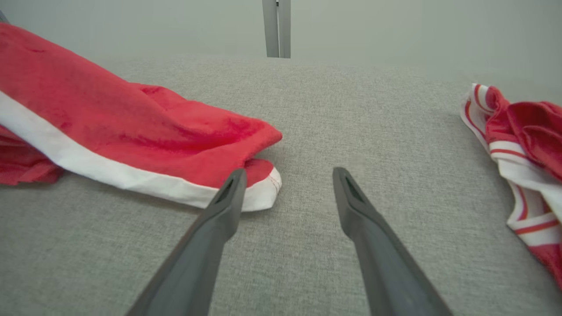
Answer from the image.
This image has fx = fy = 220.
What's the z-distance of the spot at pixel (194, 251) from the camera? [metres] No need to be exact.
0.06 m
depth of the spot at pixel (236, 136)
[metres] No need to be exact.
0.15 m
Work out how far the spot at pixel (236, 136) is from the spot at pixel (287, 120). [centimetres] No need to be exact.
7 cm
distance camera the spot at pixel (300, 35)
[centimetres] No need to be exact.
60 cm
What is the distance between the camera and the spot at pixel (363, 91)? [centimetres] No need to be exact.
25 cm
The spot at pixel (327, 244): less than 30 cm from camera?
Yes
